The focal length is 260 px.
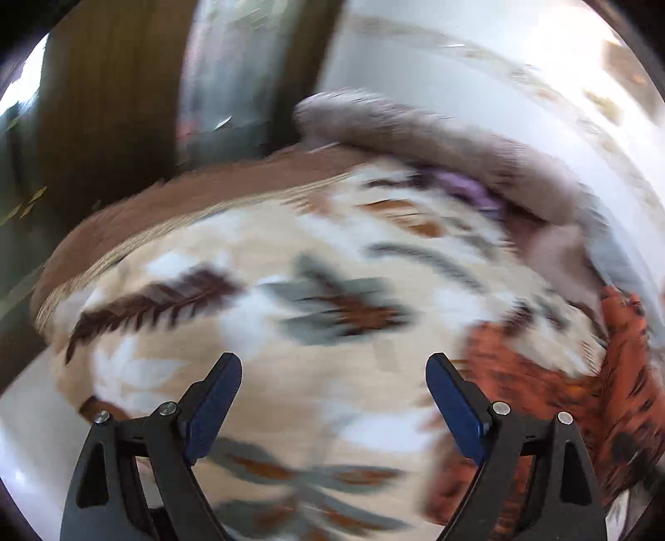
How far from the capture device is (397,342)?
0.248 meters

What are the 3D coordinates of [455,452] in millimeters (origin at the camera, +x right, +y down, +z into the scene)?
(113, 153, 176)

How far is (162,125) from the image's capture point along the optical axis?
469 mm

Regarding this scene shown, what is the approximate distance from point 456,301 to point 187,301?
1.105 feet

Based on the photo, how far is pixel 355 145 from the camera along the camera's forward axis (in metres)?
0.596

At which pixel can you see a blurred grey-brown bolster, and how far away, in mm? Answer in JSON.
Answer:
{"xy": [437, 137], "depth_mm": 450}

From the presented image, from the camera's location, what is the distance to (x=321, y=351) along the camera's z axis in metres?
0.217

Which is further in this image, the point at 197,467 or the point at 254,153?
the point at 254,153

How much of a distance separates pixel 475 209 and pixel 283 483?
66.1 centimetres

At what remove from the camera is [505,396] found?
0.701 ft

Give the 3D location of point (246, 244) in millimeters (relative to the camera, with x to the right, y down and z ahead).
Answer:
(-98, -46, 279)

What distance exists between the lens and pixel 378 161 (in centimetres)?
58.9

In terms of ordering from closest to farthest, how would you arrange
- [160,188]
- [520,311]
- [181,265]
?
1. [181,265]
2. [160,188]
3. [520,311]

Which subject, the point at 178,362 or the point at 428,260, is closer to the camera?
the point at 178,362

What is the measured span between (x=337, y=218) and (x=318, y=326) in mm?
208

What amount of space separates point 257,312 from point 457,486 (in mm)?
244

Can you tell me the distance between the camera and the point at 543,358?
1.035 feet

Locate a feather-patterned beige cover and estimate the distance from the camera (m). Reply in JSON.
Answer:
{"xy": [258, 258], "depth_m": 0.269}

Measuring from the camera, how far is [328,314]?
0.805 feet
